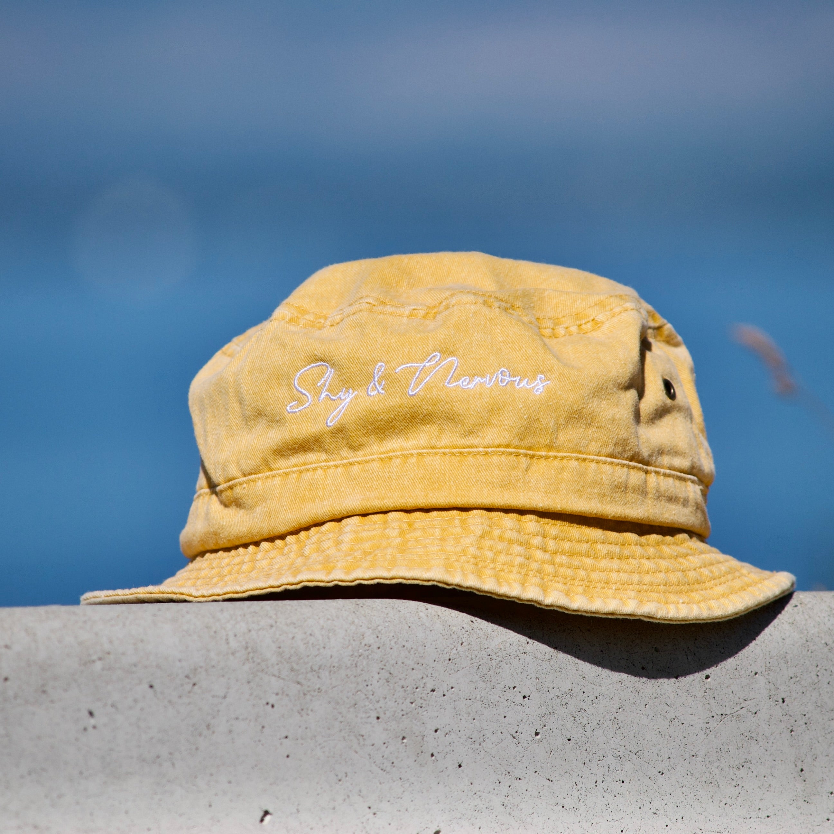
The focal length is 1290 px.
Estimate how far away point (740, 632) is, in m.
0.53
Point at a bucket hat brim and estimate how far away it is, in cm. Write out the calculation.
Location: (487, 565)
Opposite edges: (87, 595), (792, 579)
Size in the image = √((792 - 87)² + (595 - 579)²) = 705 px
True size ≈ 27.9 cm
Distance from the camera = focal length × true size / size in the image = 1290 × 27.9 / 705 = 51.1 cm
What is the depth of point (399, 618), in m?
0.47
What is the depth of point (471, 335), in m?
0.54
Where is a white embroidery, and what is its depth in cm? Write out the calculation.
Location: (414, 384)
Opposite edges: (287, 406), (542, 374)
Size in the image = √((542 - 287)² + (406 - 374)²) = 257 px
True size ≈ 10.6 cm
Distance from the camera = focal length × true size / size in the image = 1290 × 10.6 / 257 = 53.2 cm
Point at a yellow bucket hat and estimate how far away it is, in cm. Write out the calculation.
Location: (457, 448)
Opposite edges: (197, 428), (712, 468)
Size in the image = √((712 - 197)² + (468 - 428)²) = 517 px
True size ≈ 21.4 cm
Distance from the camera = focal length × true size / size in the image = 1290 × 21.4 / 517 = 53.4 cm
